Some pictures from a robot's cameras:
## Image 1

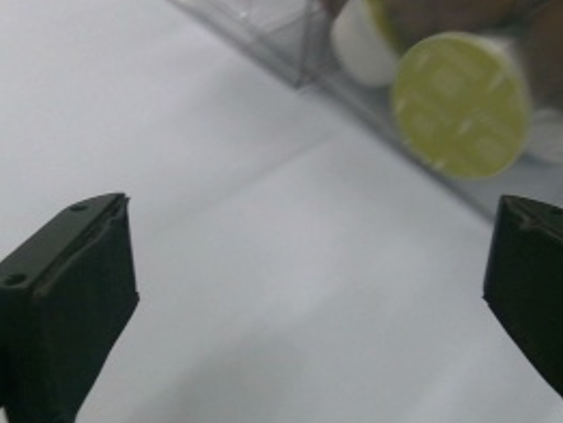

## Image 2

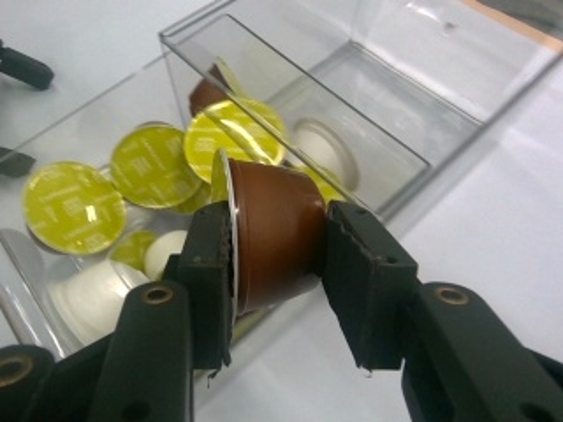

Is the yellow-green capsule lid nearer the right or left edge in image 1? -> right
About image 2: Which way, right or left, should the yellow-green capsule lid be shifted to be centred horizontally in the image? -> right
